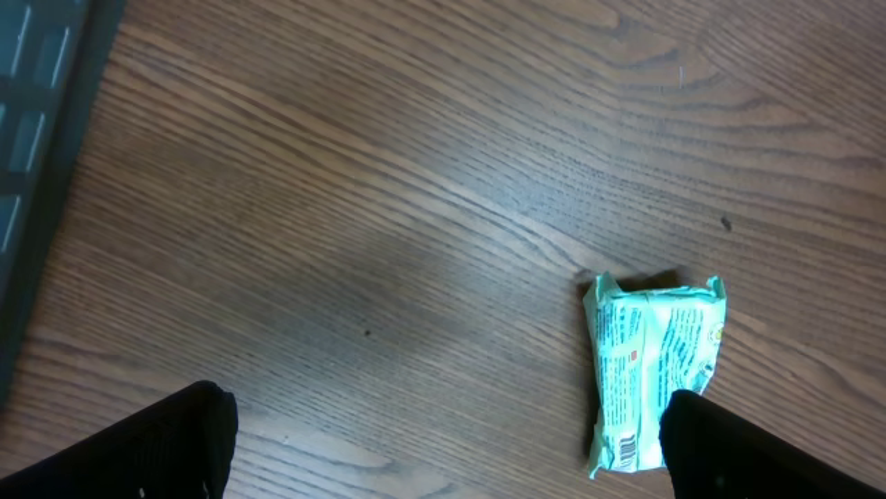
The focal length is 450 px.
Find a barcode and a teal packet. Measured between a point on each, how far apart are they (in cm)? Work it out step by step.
Barcode: at (629, 442), depth ≈ 25.1 cm
Teal packet: at (656, 326), depth ≈ 23.8 cm
Gap across the image ≈ 6.8 cm
Depth gap = 25.1 - 23.8 = 1.3 cm
Distance = √(gap across the image² + depth gap²) = √(6.8² + 1.3²) = 6.9 cm
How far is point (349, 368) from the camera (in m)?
0.256
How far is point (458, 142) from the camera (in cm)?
24.6
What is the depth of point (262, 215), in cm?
24.2
